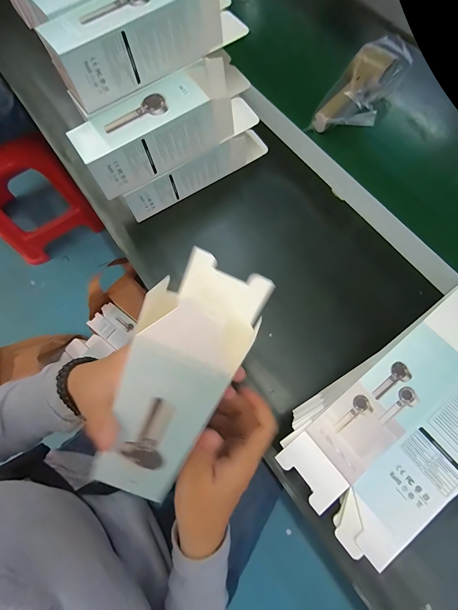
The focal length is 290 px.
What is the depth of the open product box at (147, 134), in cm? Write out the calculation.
Opposite edges: (86, 167), (247, 81)
Real span: about 22.8 cm
Span in pixels = sqrt((247 - 86)^2 + (167 - 81)^2) = 183 px
Distance from the camera = focal length * real span / span in pixels = 290 * 22.8 / 183 = 36.1 cm
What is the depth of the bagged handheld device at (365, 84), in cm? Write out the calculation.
Opposite edges: (389, 34), (324, 132)
Real span: about 18.7 cm
Span in pixels = sqrt((389 - 324)^2 + (132 - 34)^2) = 118 px
Distance from the camera = focal length * real span / span in pixels = 290 * 18.7 / 118 = 46.0 cm
